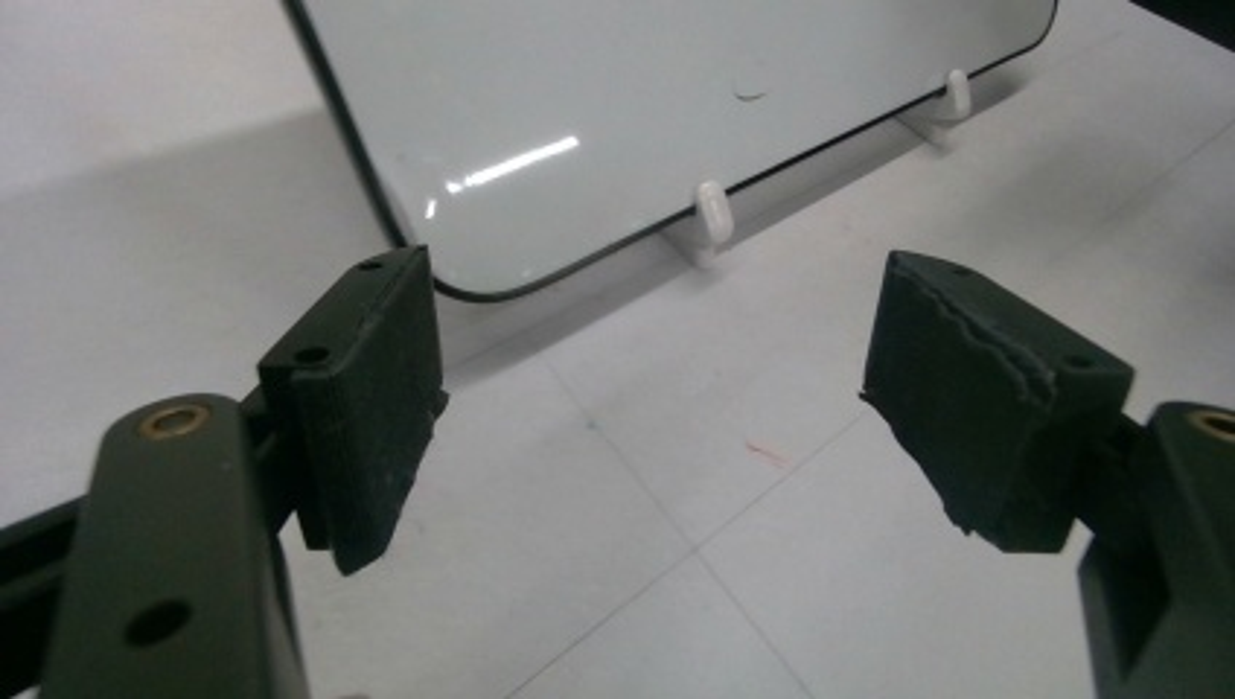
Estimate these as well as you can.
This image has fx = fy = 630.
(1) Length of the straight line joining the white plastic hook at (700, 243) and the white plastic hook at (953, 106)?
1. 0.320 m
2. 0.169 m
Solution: 2
